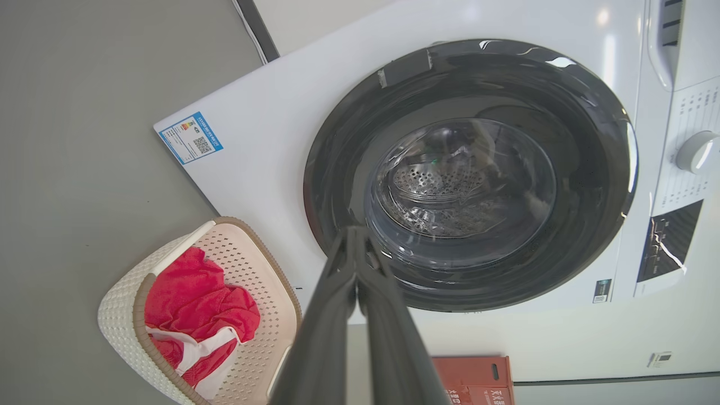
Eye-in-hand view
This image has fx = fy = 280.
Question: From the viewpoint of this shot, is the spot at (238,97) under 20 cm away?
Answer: no

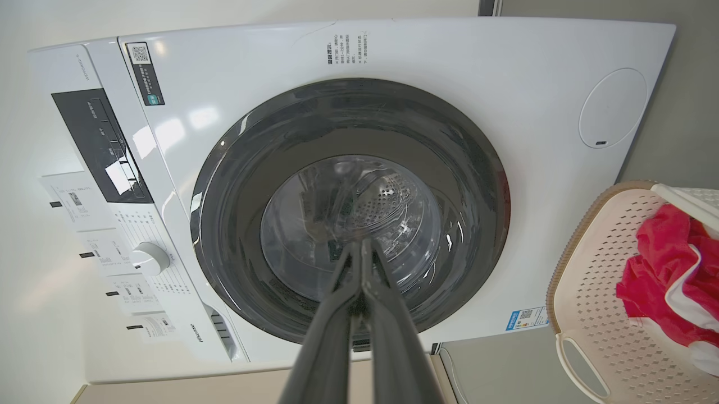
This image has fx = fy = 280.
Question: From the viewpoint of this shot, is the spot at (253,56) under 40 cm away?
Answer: yes

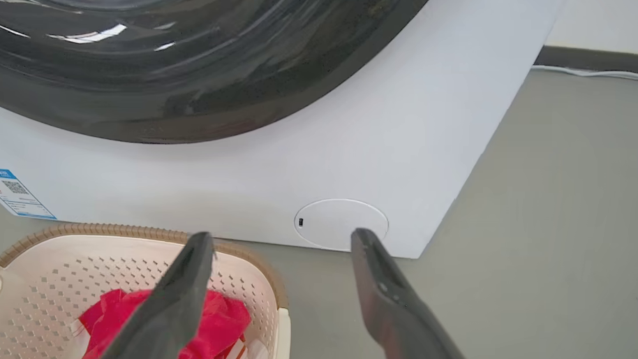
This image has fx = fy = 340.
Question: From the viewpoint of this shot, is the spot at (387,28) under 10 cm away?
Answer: no

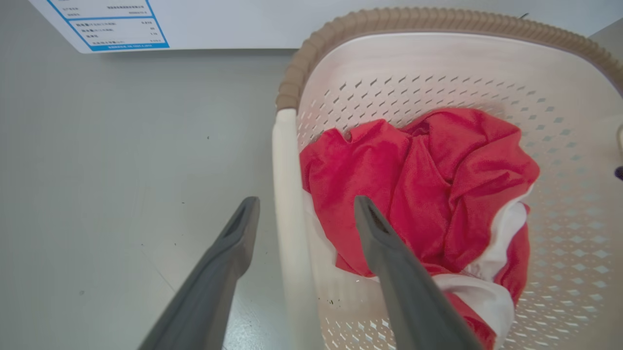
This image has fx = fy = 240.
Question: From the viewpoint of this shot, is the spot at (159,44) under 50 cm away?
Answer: yes

